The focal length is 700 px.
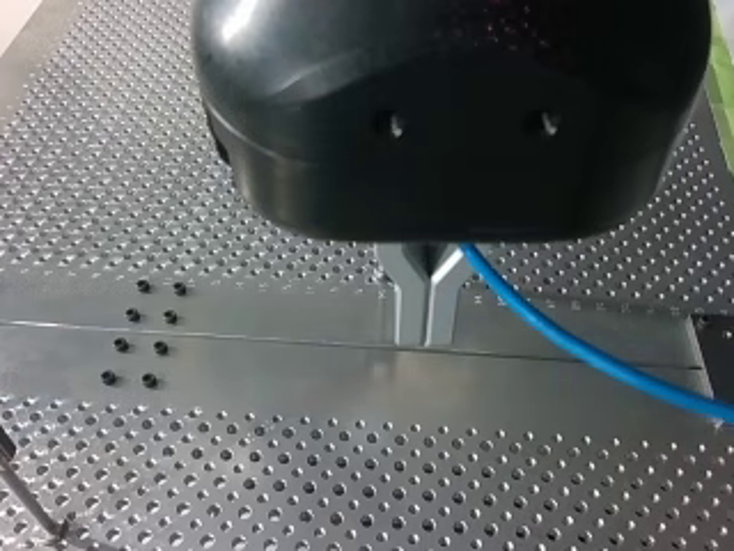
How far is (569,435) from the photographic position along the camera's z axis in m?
0.491

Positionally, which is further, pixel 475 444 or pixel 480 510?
pixel 475 444

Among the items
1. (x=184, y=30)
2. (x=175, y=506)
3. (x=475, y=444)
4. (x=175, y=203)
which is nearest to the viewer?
(x=175, y=506)

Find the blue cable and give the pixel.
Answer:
(613, 368)

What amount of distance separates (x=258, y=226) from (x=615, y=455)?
353 mm

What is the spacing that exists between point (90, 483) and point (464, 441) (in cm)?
25.4

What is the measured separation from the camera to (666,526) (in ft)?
1.468

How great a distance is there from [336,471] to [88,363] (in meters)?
0.209

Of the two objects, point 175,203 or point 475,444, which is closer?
point 475,444

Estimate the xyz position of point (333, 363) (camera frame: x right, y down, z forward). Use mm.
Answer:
(-25, 68, 531)

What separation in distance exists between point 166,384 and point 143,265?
127 millimetres

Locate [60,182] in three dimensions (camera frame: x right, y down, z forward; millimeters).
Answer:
(-289, -87, 665)

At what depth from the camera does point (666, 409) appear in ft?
1.662

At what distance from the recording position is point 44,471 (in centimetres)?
47.3

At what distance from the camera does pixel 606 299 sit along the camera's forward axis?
22.68 inches

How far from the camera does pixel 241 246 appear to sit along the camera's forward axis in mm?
612

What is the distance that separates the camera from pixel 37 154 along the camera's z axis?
0.690 metres

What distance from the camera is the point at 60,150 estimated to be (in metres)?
0.696
